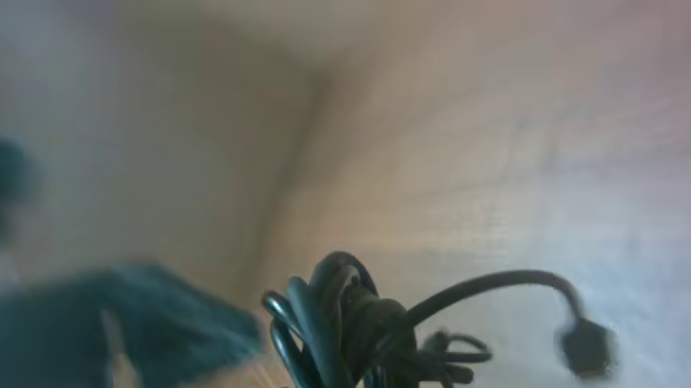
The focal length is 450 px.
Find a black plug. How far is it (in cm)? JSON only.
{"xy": [588, 340], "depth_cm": 22.1}
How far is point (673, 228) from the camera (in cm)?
20.2
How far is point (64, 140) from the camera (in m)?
0.755
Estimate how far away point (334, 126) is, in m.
0.704
